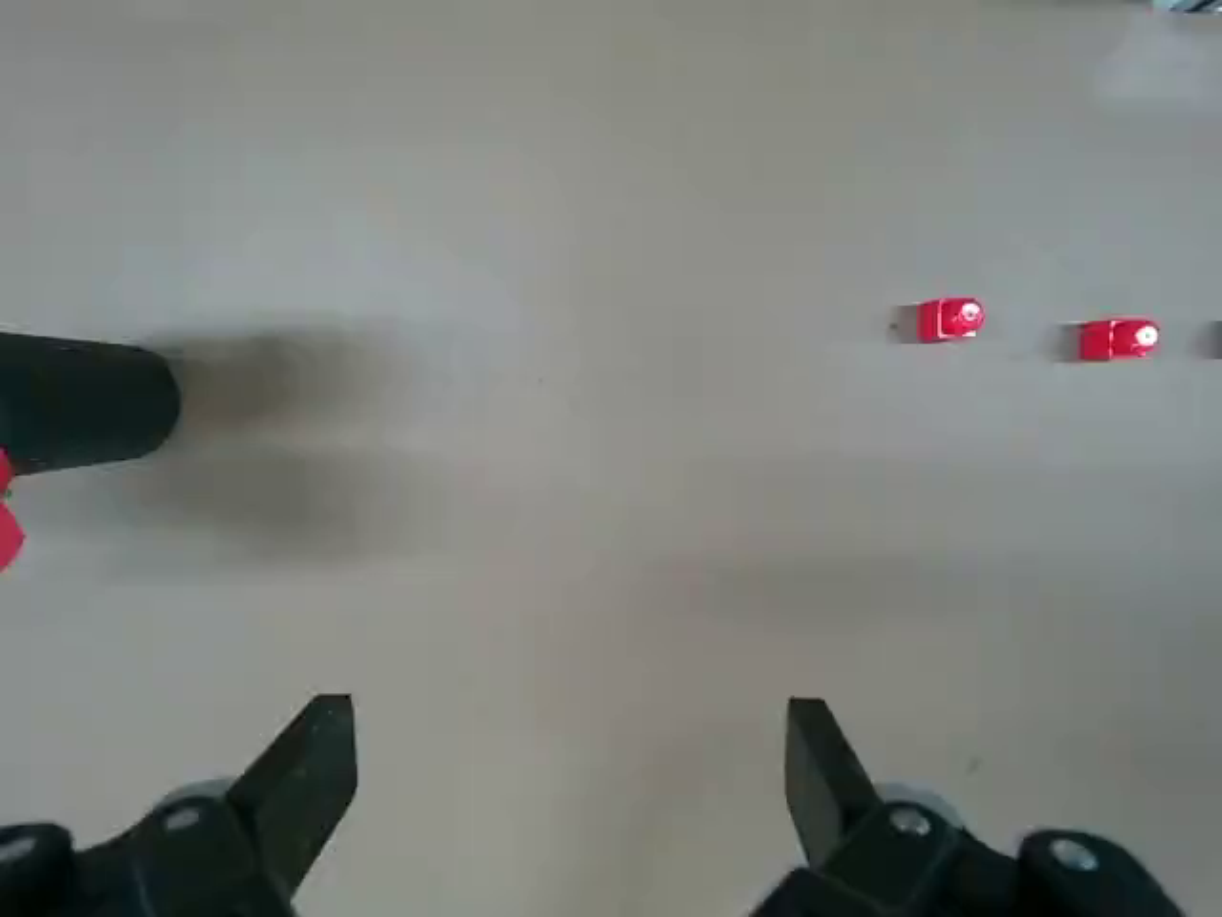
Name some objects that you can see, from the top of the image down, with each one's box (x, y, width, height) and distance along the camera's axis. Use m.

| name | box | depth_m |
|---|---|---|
| red plastic object | [918, 298, 67, 44] | 0.582 |
| red plastic object | [1081, 319, 80, 42] | 0.595 |
| black cylinder | [0, 332, 181, 144] | 0.480 |
| red plastic object | [0, 451, 25, 118] | 0.333 |

